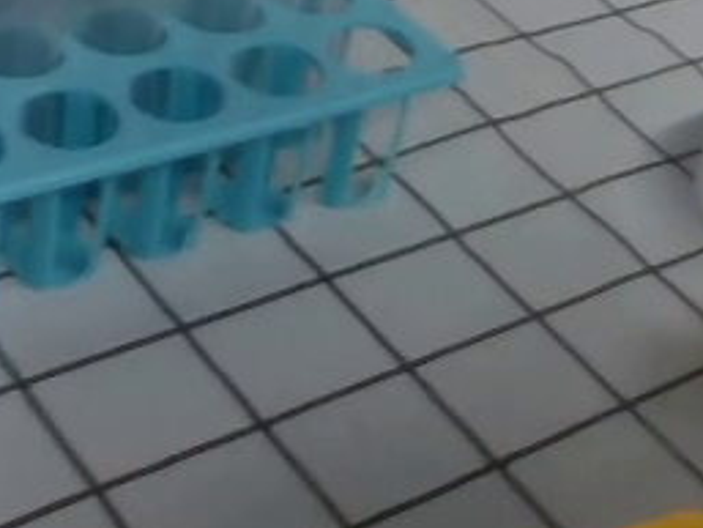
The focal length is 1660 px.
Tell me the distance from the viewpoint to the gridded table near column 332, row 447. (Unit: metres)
About 0.447 m
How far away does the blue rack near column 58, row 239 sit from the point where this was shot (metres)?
About 0.463 m
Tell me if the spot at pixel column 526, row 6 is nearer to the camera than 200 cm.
Yes
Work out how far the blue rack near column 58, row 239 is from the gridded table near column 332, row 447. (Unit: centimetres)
About 9.6 cm
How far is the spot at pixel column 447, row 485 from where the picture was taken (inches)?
About 17.4 in
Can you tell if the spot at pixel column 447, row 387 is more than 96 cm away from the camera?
No
